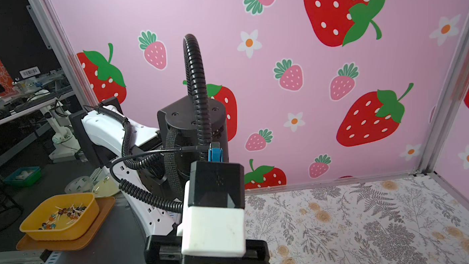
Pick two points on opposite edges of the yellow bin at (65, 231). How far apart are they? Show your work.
Physical size ≈ 26.2 cm
Edge pixels: (24, 219), (97, 215)
Size in pixels = √((97 - 24)² + (219 - 215)²) = 73 px
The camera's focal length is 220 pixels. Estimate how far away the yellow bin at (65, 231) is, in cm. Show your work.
Distance from the camera = focal length · physical size / size in pixels = 220 · 26.2 / 73 = 79.0 cm
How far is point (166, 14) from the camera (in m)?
0.568
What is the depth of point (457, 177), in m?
0.638
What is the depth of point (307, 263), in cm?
55.5
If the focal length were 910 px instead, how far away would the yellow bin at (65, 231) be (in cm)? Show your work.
Distance from the camera = focal length · physical size / size in pixels = 910 · 26.2 / 73 = 326.6 cm
